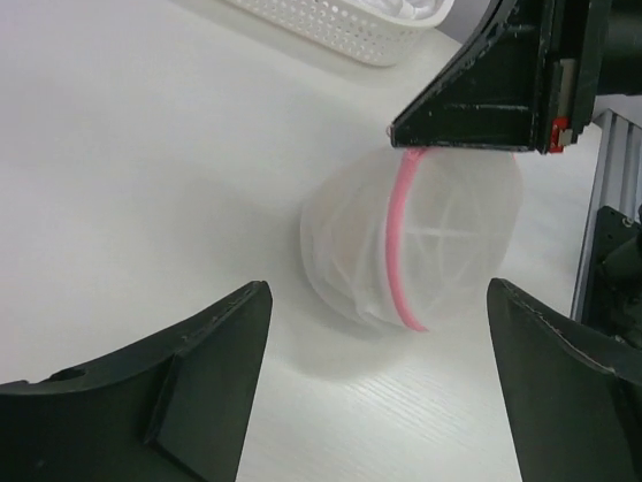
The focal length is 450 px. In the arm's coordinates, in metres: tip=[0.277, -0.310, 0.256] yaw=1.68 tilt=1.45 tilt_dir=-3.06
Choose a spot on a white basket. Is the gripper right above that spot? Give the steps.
White basket: at (376, 38)
Going straight down, the gripper lands at: (290, 421)
Error right in the picture ≈ 0.045 m
Error up in the picture ≈ 0.408 m
Picture right, in the arm's axes = (cos(yaw), sin(yaw)) = (cos(1.68), sin(1.68)) = (-0.109, 0.994)
Picture up, in the arm's axes = (-sin(yaw), cos(yaw)) = (-0.994, -0.109)
Move = error right × picture right + error up × picture up = 0.045 × (-0.109, 0.994) + 0.408 × (-0.994, -0.109) = (-0.410, 0.000) m
Goal = tip + move = (0.277, -0.310) + (-0.410, 0.000) = (-0.133, -0.310) m
Length of the move = √((-0.410)² + 0.000²) = 0.410 m
Lined up (within 0.02 m)? 0.410 ≥ 0.02, so no
